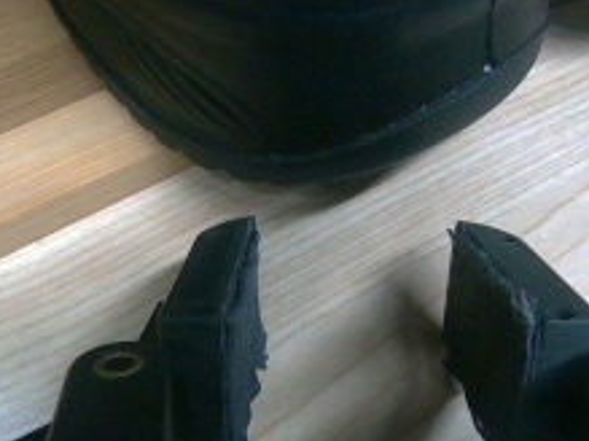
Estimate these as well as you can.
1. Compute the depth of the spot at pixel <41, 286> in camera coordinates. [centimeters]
11.3 cm
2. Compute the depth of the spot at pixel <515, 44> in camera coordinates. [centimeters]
9.7 cm
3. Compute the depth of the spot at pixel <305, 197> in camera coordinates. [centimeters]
12.4 cm
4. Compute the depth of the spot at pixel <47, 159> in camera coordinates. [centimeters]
11.6 cm
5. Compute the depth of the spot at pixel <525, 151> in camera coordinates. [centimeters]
13.1 cm
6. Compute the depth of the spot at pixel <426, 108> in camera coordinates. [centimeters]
9.3 cm
